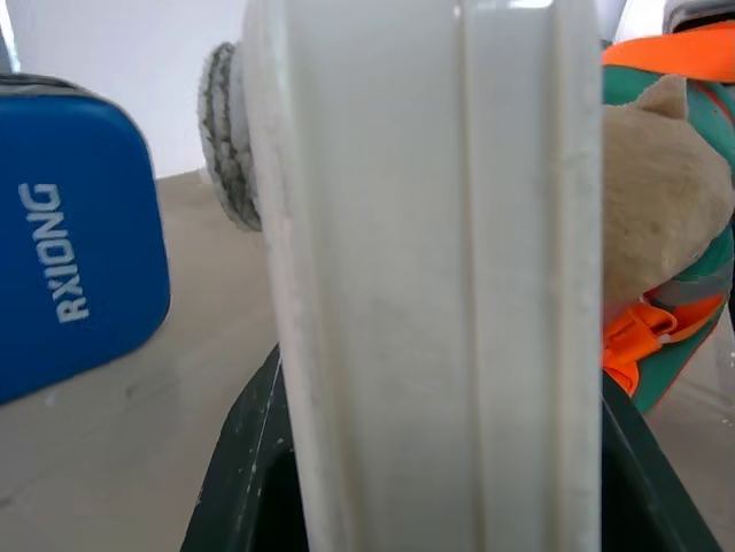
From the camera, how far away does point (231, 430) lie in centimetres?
6.7

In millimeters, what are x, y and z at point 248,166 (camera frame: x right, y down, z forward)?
(-17, -16, 66)

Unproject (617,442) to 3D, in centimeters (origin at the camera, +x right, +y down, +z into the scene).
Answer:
(3.6, 2.4, 6.5)

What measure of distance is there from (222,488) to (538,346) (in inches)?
1.79

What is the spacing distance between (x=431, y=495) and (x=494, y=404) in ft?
0.049

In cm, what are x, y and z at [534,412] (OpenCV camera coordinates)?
(2.2, 1.7, 5.9)

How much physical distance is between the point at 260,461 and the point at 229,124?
0.155 feet

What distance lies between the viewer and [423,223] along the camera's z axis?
57 mm

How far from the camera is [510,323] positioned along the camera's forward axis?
0.189ft

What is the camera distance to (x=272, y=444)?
6.3 centimetres

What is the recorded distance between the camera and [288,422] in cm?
6.6

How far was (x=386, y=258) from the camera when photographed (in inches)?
2.26

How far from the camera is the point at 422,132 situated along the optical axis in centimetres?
5.7

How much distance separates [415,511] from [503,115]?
53 millimetres

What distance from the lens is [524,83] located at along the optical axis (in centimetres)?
5.6

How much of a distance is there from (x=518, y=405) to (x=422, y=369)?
0.013m

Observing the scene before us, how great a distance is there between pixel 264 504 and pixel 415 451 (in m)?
0.020

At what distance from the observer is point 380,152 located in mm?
57
